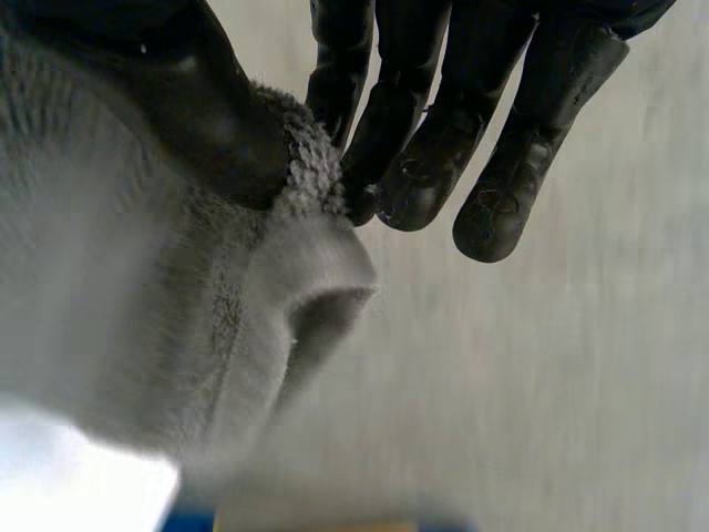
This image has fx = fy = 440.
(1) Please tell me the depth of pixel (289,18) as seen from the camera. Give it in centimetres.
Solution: 53.7 cm.
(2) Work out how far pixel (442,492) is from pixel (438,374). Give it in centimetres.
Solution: 26.0 cm.
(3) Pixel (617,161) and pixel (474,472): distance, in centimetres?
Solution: 57.0 cm.
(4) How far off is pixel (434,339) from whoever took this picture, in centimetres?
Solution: 70.3 cm.
